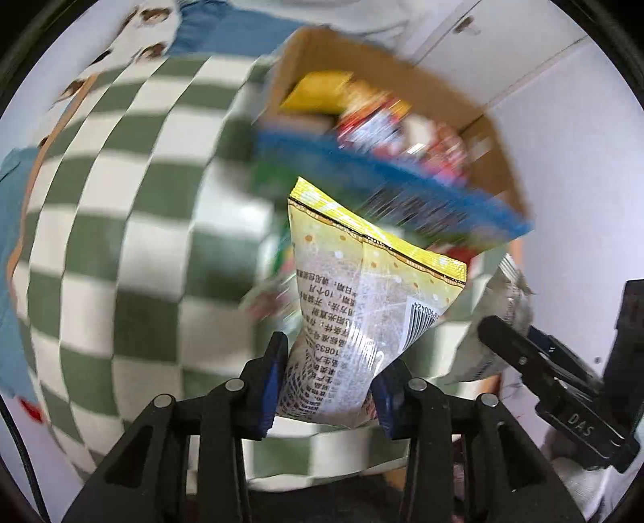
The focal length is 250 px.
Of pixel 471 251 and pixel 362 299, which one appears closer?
pixel 362 299

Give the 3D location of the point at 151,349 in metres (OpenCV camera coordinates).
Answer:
(-0.180, 0.079, 0.203)

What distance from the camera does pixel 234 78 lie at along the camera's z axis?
267mm

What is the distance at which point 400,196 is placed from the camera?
0.733 feet

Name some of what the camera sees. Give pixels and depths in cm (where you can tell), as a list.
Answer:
- yellow-topped clear snack bag [362,306]
- checkered cloth [121,241]: 19.8 cm

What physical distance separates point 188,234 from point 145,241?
51mm

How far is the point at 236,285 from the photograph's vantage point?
0.245m

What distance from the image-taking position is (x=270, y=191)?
239mm

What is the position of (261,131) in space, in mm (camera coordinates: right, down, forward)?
(-45, -103, 154)

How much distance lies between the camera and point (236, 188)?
250 millimetres

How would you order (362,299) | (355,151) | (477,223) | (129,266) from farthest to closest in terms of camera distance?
(477,223), (129,266), (355,151), (362,299)

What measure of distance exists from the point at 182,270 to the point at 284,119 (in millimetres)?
230

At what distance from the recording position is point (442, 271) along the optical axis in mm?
88

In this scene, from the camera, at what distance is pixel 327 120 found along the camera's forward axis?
296 millimetres

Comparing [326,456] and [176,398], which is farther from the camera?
[326,456]

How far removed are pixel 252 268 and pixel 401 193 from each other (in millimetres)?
167

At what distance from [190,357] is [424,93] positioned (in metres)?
0.503

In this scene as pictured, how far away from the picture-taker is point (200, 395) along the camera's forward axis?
0.716 feet
